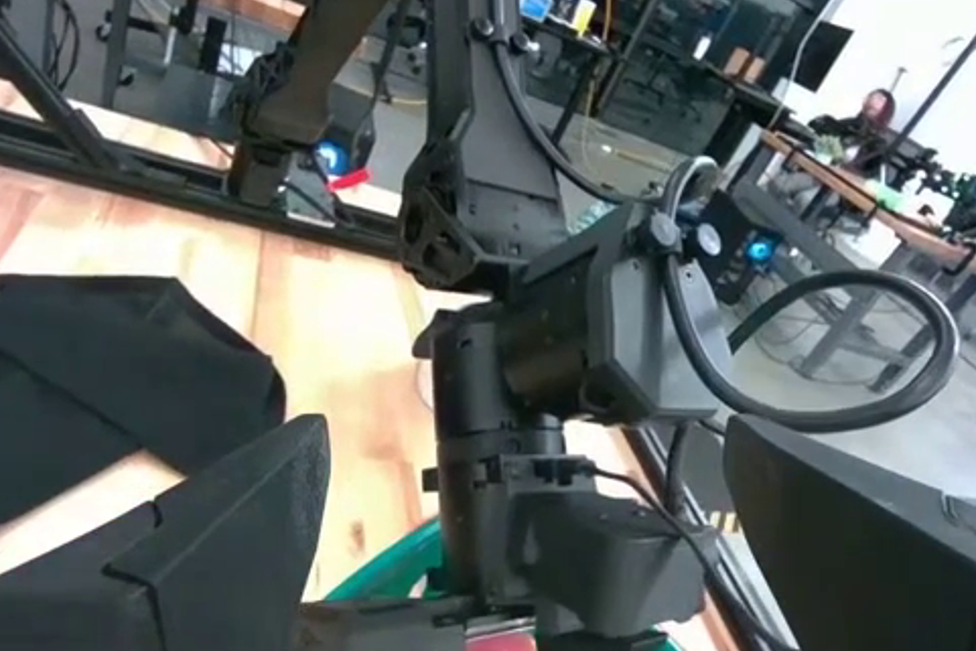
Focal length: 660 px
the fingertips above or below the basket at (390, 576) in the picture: Above.
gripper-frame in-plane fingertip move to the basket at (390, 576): Left: 5 cm, down: 15 cm.
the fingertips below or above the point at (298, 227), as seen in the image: Below.
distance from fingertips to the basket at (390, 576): 21 cm.
